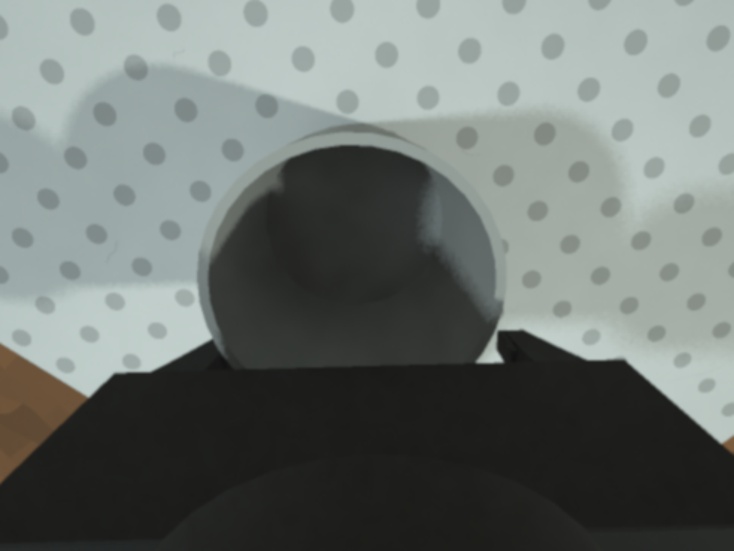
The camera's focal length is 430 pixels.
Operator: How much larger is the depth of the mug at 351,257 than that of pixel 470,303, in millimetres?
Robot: 61
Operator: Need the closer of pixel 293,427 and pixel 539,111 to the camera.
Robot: pixel 293,427
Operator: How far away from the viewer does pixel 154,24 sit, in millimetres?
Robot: 173
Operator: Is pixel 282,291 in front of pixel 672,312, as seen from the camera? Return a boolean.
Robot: true
